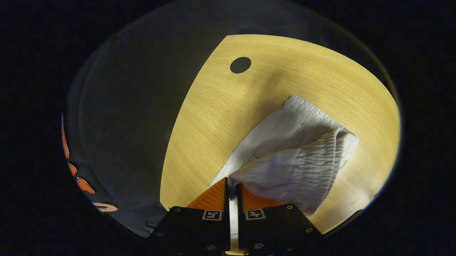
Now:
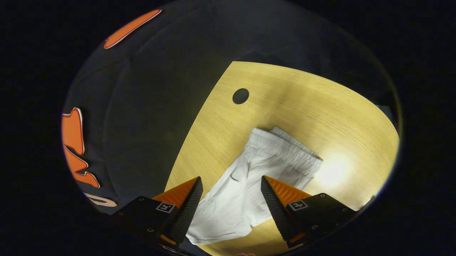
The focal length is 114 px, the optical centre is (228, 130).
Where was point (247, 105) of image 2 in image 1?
[250, 73]
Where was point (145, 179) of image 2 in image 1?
[136, 175]
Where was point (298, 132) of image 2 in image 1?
[318, 100]
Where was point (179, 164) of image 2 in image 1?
[171, 155]
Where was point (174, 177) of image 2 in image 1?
[168, 171]
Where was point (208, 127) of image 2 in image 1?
[201, 105]
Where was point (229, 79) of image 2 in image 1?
[225, 50]
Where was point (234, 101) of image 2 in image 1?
[233, 71]
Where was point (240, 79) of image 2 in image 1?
[237, 49]
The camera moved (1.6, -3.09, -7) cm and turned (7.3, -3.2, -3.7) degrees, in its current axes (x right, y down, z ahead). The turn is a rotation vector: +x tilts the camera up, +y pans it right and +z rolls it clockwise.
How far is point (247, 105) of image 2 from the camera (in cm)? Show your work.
Same point in image 1: (250, 73)
Lens distortion: too large to triangulate
Depth by eye ≈ 30.0 cm
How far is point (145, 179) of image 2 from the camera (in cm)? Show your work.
Same point in image 1: (136, 175)
Lens distortion: too large to triangulate
Depth by eye ≈ 35.9 cm
